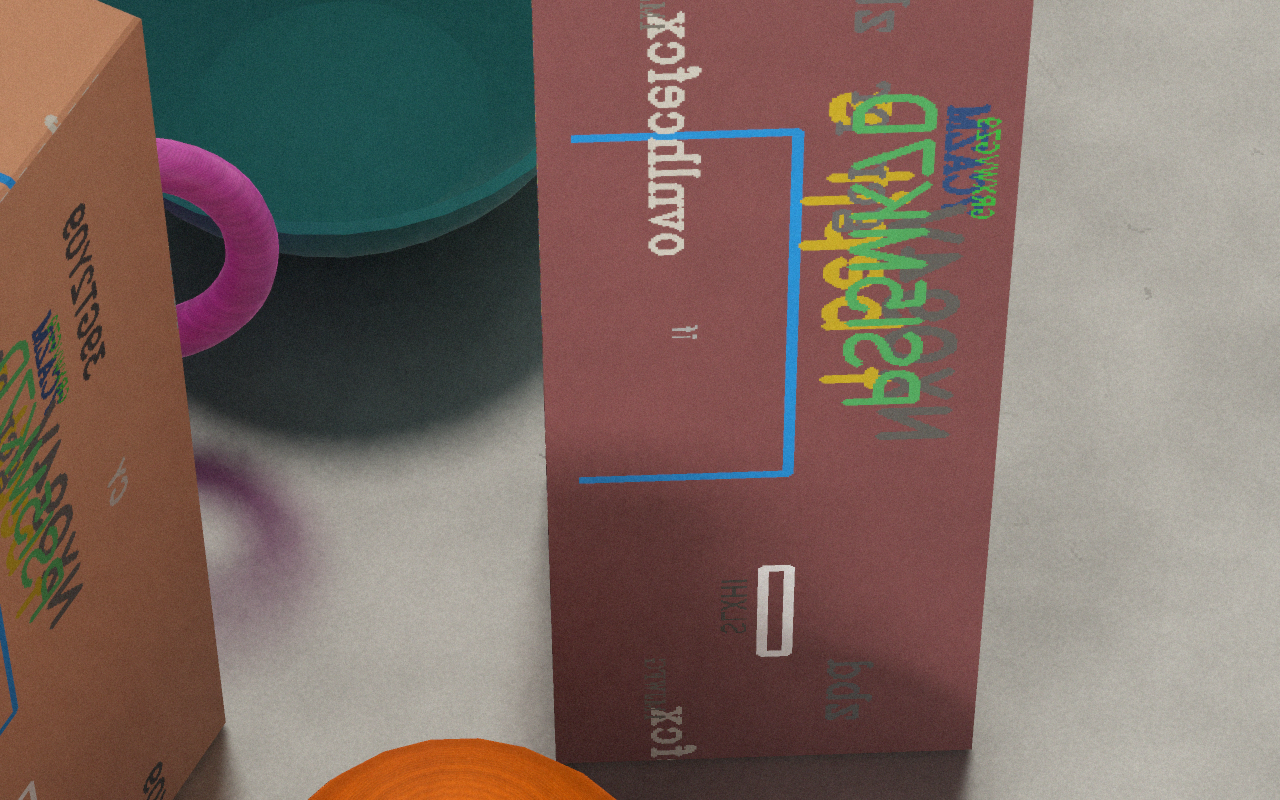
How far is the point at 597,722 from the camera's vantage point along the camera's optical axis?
994 millimetres

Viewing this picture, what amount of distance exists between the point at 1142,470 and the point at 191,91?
0.207 meters

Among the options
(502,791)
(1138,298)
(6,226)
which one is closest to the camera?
(6,226)

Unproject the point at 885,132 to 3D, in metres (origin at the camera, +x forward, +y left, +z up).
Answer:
(0.860, -0.039, 0.042)

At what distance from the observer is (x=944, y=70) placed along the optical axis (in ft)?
2.782

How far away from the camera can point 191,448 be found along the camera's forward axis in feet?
3.083

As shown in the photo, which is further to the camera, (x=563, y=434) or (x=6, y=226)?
(x=563, y=434)

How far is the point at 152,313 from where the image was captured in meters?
0.900

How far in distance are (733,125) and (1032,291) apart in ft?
0.732

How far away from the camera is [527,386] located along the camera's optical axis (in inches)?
41.60

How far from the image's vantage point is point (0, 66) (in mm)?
842

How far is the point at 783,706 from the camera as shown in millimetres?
992

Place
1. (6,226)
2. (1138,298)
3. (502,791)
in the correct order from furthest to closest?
(1138,298) > (502,791) > (6,226)

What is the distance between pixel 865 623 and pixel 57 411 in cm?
16.7

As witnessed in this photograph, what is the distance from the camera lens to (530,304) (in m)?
1.069

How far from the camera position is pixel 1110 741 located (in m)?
1.008

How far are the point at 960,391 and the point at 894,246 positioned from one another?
42 millimetres

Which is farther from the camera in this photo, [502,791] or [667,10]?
[502,791]

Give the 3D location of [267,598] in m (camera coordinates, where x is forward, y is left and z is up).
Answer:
(1.028, 0.070, -0.037)

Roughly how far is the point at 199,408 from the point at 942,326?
0.671ft

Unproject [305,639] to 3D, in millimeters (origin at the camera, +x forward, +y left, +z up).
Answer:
(1022, 63, -45)

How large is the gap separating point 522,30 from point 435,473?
10.2 cm

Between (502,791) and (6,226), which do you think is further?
(502,791)
